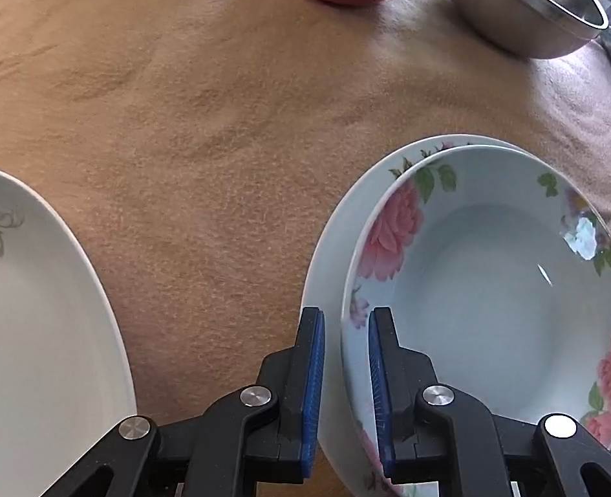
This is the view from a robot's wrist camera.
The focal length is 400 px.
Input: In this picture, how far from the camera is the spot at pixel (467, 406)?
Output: 73 mm
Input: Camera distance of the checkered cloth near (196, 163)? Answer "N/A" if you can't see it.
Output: N/A
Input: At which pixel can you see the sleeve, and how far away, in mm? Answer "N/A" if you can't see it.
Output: N/A
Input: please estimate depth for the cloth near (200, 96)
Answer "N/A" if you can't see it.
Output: 189 mm
